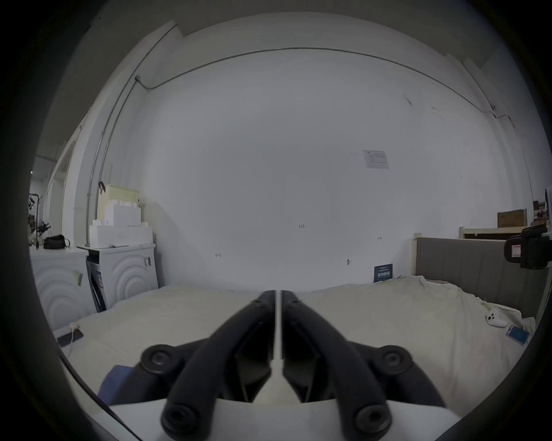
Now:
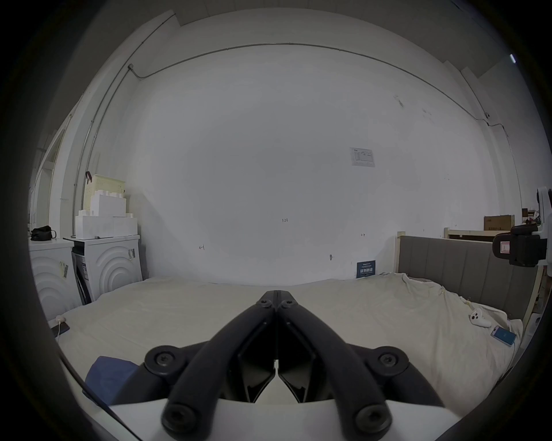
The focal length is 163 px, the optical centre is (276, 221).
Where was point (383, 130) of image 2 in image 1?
[394, 130]
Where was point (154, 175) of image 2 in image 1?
[168, 184]
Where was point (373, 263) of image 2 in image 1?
[390, 266]
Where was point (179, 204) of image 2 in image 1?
[194, 213]
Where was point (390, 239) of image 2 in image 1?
[407, 241]
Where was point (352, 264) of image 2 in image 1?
[370, 268]
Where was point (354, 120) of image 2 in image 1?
[365, 122]
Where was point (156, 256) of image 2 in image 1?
[172, 264]
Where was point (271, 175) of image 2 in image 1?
[286, 181]
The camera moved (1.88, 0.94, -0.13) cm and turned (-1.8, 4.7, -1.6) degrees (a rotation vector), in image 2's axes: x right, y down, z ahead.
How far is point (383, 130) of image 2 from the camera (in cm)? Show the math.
Match in image 1: (394, 130)
Lens distortion: too large to triangulate
Depth ≈ 116.5 cm
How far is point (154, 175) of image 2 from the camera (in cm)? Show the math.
Match in image 1: (168, 184)
Lens distortion: too large to triangulate
Depth ≈ 119.3 cm
